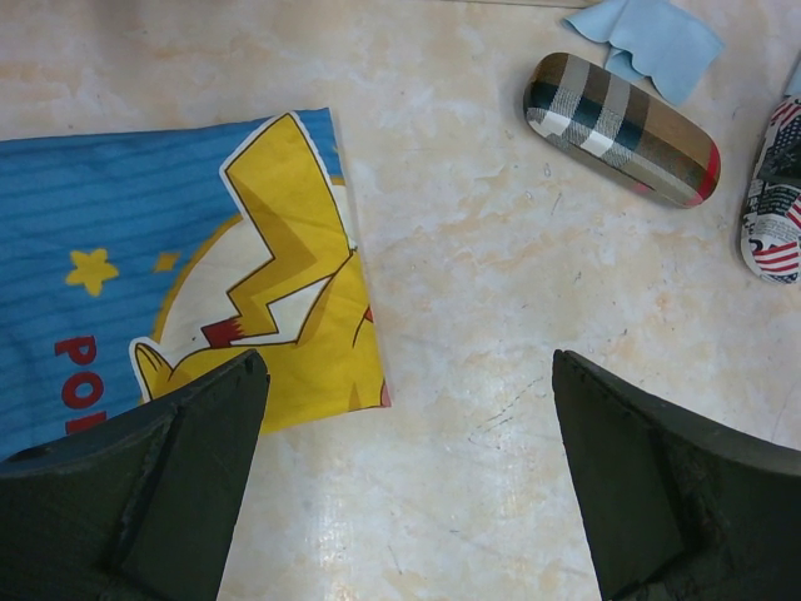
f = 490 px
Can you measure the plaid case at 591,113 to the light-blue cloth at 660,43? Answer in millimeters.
122 millimeters

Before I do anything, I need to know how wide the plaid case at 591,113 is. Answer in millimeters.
61 millimeters

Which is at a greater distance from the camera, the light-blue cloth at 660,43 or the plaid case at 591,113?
The light-blue cloth

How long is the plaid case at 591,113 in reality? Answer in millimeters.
154 millimeters

